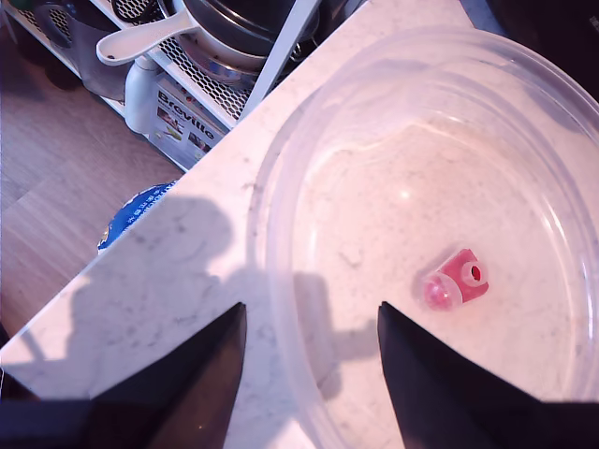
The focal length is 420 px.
Input: Any worktop in view?
Output: yes
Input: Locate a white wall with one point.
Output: I don't see any white wall in this image.
